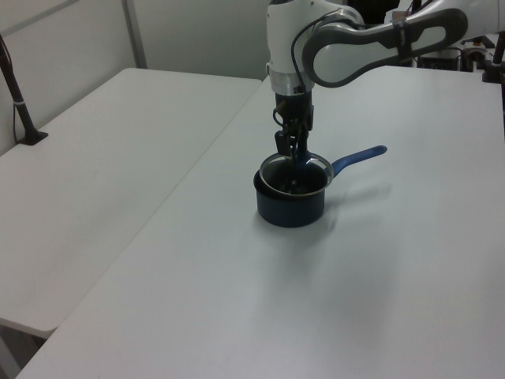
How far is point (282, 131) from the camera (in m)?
0.98
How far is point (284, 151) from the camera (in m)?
1.00
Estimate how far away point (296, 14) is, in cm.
83.5
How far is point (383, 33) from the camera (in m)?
0.76
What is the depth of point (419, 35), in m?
0.75
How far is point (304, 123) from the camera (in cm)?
102.1
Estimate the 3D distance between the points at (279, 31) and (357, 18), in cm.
13.9
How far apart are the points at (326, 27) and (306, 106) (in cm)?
19.1
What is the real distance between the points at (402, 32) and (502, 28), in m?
0.17
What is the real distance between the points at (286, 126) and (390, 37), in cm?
29.3
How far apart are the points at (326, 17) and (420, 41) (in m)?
0.17
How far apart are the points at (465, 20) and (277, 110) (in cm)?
38.2
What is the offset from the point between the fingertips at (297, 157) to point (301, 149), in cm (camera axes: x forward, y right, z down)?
1.7, 1.2, -1.9
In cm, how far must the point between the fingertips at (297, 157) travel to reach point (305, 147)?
3.2
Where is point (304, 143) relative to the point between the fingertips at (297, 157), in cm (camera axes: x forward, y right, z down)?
0.1, 1.8, -3.2
